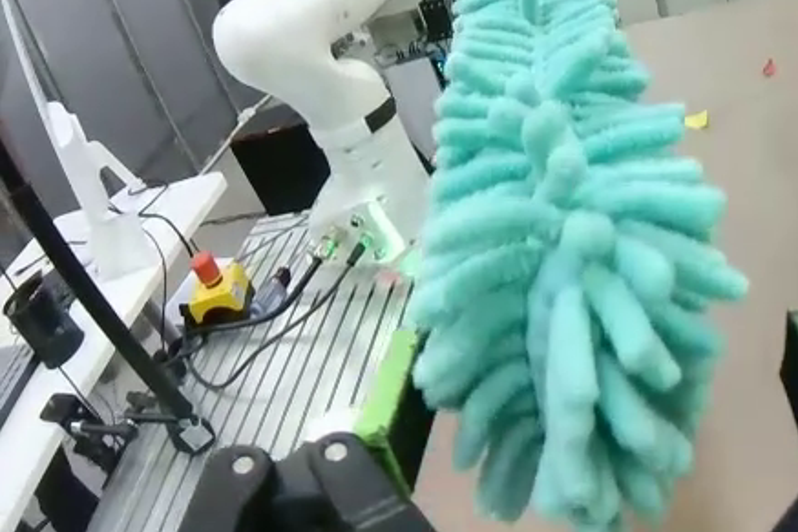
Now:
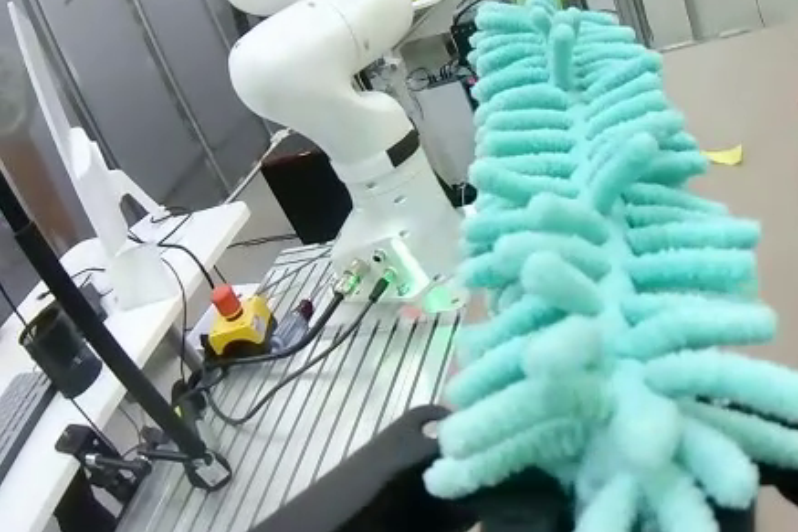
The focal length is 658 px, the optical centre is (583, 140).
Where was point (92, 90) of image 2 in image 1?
[60, 67]
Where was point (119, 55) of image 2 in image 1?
[89, 33]
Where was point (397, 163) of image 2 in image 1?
[374, 129]
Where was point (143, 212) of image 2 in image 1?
[121, 185]
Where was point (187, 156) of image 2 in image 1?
[155, 133]
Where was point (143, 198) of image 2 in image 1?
[121, 170]
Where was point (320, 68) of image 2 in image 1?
[301, 36]
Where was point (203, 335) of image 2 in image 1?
[183, 305]
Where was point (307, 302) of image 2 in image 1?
[285, 269]
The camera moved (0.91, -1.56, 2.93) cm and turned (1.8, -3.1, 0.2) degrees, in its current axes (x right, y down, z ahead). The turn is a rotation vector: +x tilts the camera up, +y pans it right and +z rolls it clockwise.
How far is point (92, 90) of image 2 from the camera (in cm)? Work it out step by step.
In image 1: (60, 67)
Lens distortion: too large to triangulate
Depth ≈ 265.0 cm
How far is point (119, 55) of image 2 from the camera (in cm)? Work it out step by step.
In image 1: (89, 33)
Lens distortion: too large to triangulate
Depth ≈ 286.5 cm
